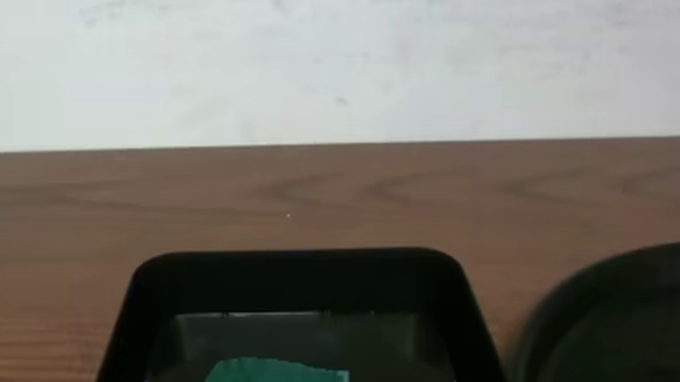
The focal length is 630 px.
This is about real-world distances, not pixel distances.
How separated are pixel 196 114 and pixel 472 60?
0.848 ft

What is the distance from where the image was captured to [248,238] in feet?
1.521

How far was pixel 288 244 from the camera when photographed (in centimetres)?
45.6

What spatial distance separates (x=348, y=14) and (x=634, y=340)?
35.0cm

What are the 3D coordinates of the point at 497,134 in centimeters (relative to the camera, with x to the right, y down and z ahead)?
(14.6, -5.2, 62.7)

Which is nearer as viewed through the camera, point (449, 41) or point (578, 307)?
point (578, 307)

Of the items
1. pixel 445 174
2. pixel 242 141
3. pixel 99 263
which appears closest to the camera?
pixel 99 263

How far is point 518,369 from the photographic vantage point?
328mm

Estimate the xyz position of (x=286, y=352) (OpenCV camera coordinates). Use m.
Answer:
(-0.030, 0.091, 0.348)

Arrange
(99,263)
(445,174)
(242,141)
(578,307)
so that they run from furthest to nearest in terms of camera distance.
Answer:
(242,141) > (445,174) > (99,263) > (578,307)

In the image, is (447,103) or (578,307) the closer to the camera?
(578,307)

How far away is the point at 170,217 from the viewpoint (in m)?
0.489

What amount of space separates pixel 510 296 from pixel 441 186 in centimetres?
15.3

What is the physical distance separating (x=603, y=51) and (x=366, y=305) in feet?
1.189

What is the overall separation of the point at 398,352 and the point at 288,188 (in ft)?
0.721

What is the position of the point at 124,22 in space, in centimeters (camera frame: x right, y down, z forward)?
(-19.5, -15.2, 55.9)

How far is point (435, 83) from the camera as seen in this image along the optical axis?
60.2cm

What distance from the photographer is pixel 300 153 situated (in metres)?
0.600

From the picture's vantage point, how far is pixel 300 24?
1.871 ft

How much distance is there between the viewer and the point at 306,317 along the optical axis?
14.79 inches

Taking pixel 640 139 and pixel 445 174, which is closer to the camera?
pixel 445 174

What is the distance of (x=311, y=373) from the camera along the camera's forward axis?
0.953 ft

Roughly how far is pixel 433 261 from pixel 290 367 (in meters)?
0.113
